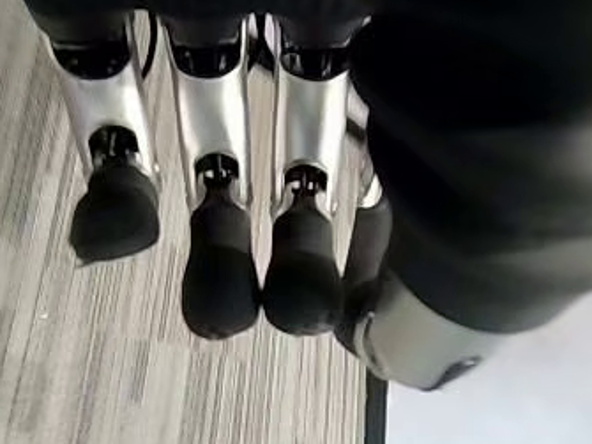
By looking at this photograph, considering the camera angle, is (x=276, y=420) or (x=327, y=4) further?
(x=276, y=420)

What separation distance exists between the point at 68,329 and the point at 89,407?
0.335ft

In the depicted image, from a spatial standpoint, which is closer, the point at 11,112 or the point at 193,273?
the point at 193,273

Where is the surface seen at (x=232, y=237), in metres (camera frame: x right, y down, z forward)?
(-0.016, 0.004, 0.140)

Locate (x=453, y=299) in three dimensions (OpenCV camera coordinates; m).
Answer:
(0.026, 0.013, 0.091)

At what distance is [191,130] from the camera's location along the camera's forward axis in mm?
142

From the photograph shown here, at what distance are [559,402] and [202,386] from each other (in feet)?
1.940

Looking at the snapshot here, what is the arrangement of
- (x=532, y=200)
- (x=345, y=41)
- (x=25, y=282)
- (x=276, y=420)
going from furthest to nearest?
(x=276, y=420) > (x=25, y=282) > (x=345, y=41) > (x=532, y=200)

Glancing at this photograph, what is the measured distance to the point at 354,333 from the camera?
0.411 feet

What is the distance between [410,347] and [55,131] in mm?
693

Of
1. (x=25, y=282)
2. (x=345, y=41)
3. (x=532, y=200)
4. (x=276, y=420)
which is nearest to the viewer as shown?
(x=532, y=200)

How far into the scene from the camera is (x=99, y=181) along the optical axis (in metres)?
0.128

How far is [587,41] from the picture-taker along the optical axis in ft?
0.189

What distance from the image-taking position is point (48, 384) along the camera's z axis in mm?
630

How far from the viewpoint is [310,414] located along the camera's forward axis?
1.029 metres

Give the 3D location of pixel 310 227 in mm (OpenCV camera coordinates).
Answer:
(3, 1, 137)

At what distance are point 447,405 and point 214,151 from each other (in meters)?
1.006

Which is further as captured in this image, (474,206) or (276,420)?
(276,420)

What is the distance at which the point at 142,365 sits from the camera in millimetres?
744

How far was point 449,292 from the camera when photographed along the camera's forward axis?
90 millimetres

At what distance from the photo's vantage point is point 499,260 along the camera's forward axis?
0.079 meters

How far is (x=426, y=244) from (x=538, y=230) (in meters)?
0.016

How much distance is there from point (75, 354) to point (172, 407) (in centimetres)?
17.9
